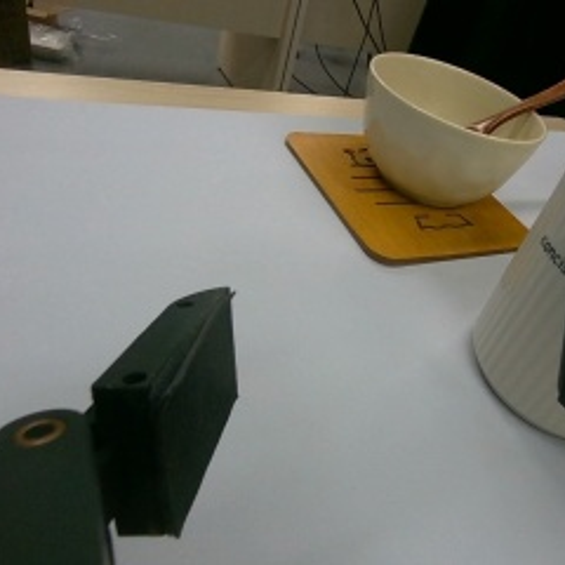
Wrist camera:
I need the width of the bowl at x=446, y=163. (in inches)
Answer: The width of the bowl at x=446, y=163 is 4.0 in.
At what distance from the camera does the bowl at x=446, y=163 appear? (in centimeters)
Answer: The bowl at x=446, y=163 sits 29.7 cm from the camera.
